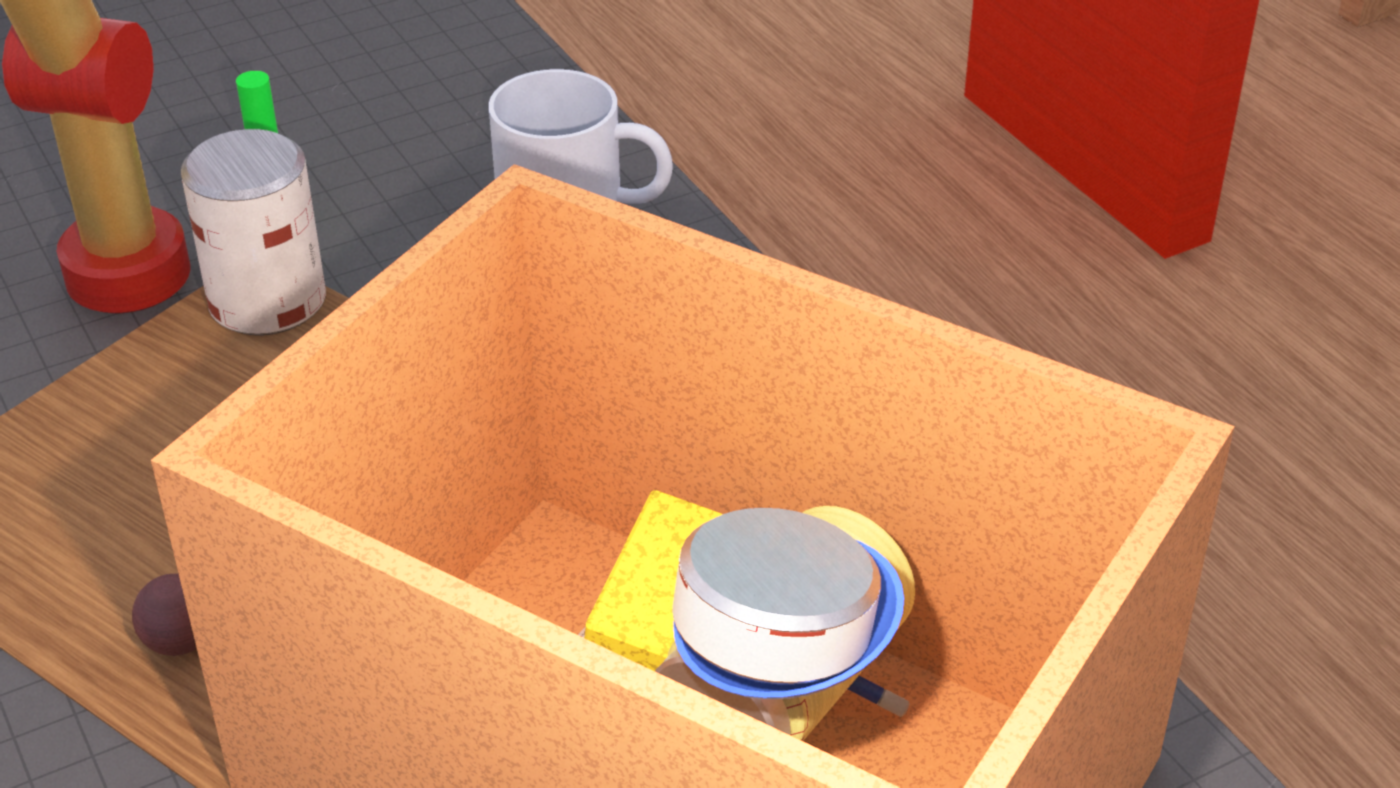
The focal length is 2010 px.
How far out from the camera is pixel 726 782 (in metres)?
0.75

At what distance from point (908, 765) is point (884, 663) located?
0.222ft

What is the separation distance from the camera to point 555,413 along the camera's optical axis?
1091 mm

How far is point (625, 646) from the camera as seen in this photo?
37.38 inches

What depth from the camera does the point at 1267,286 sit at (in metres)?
2.42

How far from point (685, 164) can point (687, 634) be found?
1831 mm

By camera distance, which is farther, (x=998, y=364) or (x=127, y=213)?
(x=127, y=213)

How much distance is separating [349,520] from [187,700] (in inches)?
5.81

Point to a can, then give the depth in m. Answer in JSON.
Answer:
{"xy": [775, 596], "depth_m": 0.818}

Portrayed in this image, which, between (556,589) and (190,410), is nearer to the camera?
(556,589)

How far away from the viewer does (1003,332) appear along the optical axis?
7.718 ft

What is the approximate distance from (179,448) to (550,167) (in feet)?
1.58

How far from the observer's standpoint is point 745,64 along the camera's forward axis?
9.210 feet

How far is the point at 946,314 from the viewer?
2.38 meters

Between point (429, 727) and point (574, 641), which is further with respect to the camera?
point (429, 727)

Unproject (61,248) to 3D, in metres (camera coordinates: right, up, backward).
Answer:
(-0.405, 0.092, -1.277)

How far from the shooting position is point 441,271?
968 millimetres

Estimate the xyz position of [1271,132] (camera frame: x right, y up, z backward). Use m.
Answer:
(0.759, 0.347, -2.672)
